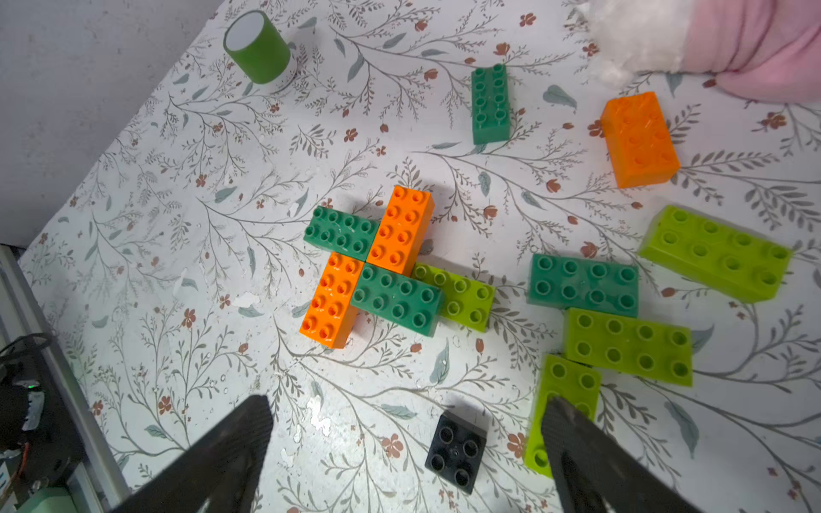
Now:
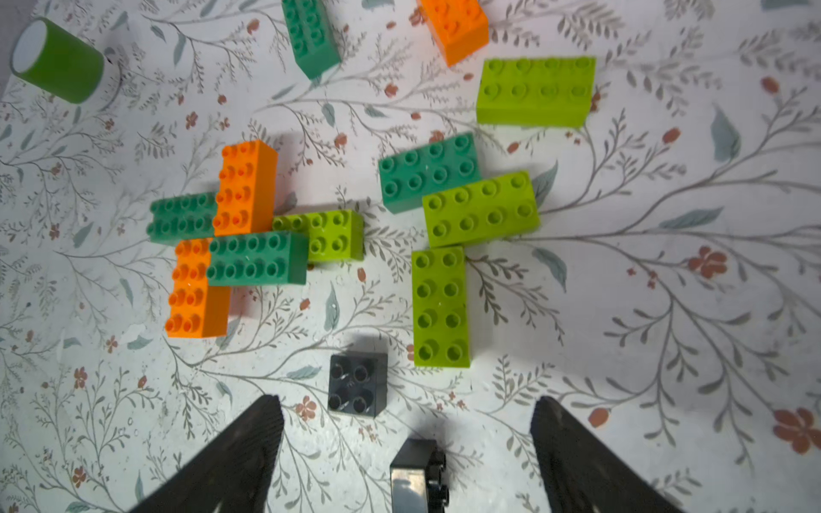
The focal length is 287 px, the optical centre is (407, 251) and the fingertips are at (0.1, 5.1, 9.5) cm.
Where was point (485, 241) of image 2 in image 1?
[618, 371]
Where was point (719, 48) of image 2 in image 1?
out of view
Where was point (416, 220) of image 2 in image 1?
[548, 318]
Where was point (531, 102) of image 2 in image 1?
[710, 266]
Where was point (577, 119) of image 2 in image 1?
[751, 298]
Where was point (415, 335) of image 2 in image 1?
[532, 436]
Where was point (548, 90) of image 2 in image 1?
[734, 264]
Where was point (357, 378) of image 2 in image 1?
[466, 451]
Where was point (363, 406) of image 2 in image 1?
[465, 480]
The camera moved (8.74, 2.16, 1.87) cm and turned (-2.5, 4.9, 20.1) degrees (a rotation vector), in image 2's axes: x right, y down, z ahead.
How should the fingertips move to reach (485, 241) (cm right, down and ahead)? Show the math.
Same point in image 1: (618, 371)
Lens distortion: small
Corrected for the turn = (618, 371) rotated by (2.5, -4.9, -20.1) degrees = (604, 281)
Parallax in x = 604 − 485 = 119 px
Pixels from centre = 604 − 407 = 197 px
Depth = (focal length × move right − pixels from centre × move ahead) ÷ parallax = (287 × 8.74 − 197 × 1.87) ÷ 119 = (2508.38 − 368.39) ÷ 119 = 2139.99 ÷ 119 = 18.0 cm
Right of the camera = (x − centre x) × depth ÷ focal length = (485 − 407) × 18.0 ÷ 287 = 4.9 cm
Down from the camera = (y − centre y) × depth ÷ focal length = (241 − 251) × 18.0 ÷ 287 = -0.6 cm
From the fingertips = (right, down, depth) − fingertips = (4.9, -0.6, 18.0) − (0.1, 5.1, 9.5) = (4.8, -5.7, 8.5) cm
If I closed now, would that point be between the fingertips? no
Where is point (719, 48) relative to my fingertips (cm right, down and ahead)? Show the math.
Same point in image 1: out of view, so can't triangulate
Depth ≈ 16.7 cm
Right of the camera ≈ 18.3 cm
Down from the camera ≈ -11.0 cm
From the fingertips = (right, down, depth) − fingertips = (18.3, -11.0, 16.7) − (0.1, 5.1, 9.5) = (18.2, -16.1, 7.2) cm
If I closed now, would that point be between the fingertips? no
